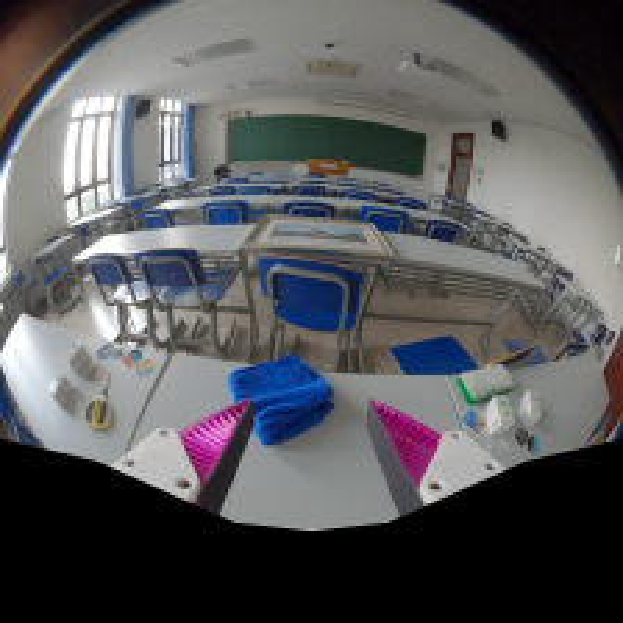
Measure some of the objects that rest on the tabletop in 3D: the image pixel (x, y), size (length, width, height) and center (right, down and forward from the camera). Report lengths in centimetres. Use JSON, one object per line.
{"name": "blue towel", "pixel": [290, 399], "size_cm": [15.2, 14.4, 5.0], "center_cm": [-5.2, 14.2, 39.5]}

